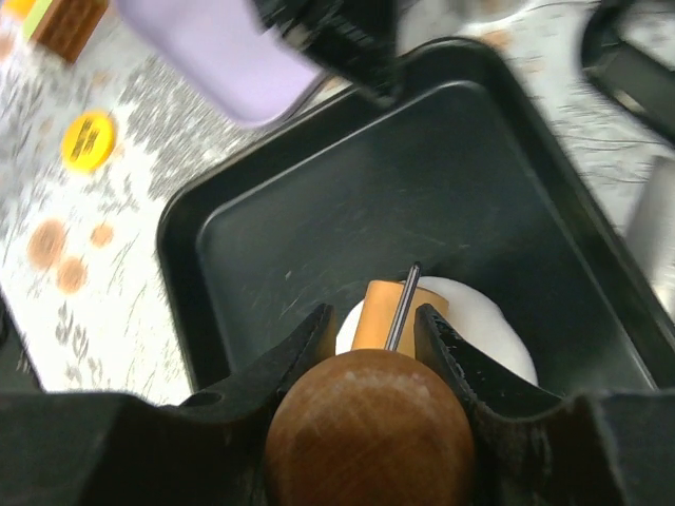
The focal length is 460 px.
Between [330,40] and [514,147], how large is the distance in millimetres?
116

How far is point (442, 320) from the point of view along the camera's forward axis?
0.123 metres

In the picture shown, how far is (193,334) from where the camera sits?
0.293m

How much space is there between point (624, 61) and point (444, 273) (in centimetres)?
14.1

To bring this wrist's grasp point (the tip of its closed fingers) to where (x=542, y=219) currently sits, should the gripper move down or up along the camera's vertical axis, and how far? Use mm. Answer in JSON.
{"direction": "up", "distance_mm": 38}

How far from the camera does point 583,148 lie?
237 mm

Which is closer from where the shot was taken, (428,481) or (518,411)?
(518,411)

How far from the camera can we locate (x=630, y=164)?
226mm

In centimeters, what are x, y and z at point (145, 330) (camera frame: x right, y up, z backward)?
(-13.0, -5.3, -32.2)

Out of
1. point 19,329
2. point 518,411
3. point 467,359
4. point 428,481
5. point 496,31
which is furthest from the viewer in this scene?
point 19,329

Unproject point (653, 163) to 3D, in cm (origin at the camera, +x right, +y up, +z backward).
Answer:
(16.4, 4.6, -22.2)

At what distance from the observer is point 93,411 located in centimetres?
3.5

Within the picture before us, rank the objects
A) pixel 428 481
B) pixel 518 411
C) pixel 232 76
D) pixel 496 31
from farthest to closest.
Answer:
pixel 232 76
pixel 496 31
pixel 428 481
pixel 518 411

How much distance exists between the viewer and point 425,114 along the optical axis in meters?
0.277

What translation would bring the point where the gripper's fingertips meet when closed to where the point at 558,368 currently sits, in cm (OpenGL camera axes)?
(9.9, -3.8, -7.1)

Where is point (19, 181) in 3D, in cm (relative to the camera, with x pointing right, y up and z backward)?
(-26.6, 6.0, -40.6)

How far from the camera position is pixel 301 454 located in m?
0.067

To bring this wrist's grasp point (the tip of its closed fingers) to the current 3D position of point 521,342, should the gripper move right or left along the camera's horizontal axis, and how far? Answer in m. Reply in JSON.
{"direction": "right", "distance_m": 0.081}

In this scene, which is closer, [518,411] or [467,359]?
[518,411]

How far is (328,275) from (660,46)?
0.225 metres

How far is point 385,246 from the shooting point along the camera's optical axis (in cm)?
26.9

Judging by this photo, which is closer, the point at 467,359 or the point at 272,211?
the point at 467,359

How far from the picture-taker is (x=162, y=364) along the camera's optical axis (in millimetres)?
310

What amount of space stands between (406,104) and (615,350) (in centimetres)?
18.3

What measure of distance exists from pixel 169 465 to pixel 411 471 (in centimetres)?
3.8

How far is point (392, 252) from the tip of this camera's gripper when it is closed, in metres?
0.121

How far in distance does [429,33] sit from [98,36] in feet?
0.959
